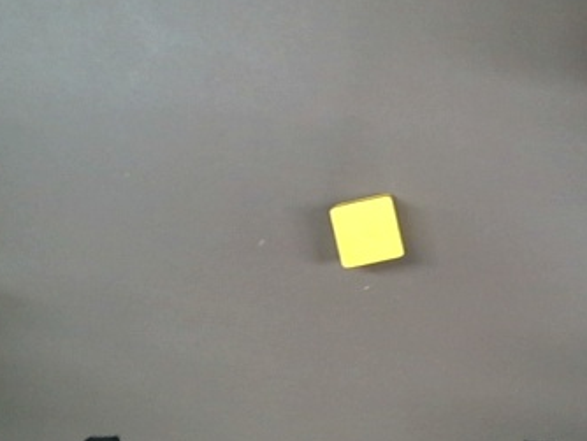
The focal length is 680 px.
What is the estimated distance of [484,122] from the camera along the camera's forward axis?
0.561 metres

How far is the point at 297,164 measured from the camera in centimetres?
58.9

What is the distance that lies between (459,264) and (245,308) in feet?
0.628

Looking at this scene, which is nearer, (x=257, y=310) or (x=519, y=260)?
(x=519, y=260)

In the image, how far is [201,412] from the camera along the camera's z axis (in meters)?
0.625

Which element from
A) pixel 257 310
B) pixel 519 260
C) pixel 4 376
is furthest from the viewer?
pixel 4 376

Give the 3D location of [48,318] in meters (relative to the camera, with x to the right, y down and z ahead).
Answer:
(-0.217, 0.088, 0.637)

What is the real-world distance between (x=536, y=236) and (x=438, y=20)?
20.2 centimetres

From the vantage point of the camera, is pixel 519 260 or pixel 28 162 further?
pixel 28 162

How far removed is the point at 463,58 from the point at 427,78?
0.034 metres

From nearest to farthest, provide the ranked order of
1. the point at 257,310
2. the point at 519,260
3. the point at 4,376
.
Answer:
the point at 519,260
the point at 257,310
the point at 4,376

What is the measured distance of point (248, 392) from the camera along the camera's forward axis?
2.021ft

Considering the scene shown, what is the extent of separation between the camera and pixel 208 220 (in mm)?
606

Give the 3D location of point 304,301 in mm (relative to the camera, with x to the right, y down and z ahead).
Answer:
(11, 71, 600)

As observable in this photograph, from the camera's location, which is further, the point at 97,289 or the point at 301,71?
the point at 97,289

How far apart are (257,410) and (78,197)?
24.6cm

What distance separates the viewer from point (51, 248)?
63.0 centimetres

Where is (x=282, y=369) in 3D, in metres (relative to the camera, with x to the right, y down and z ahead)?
(-0.009, 0.132, 0.609)

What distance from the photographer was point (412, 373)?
592 millimetres

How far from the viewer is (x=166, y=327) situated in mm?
622

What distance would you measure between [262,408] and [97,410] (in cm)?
15.1

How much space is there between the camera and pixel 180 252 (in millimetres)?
613

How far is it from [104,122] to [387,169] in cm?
24.9
